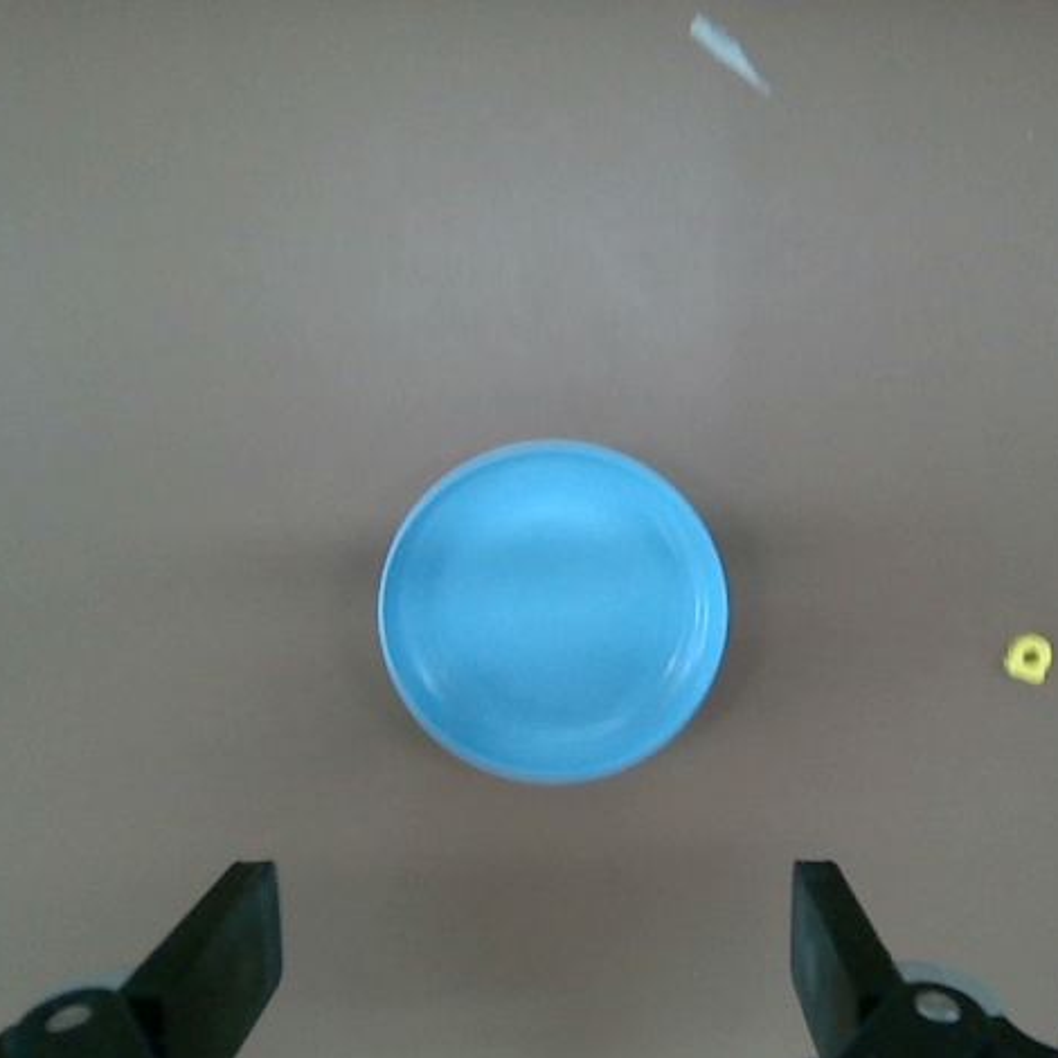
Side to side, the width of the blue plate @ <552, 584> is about 20 cm.
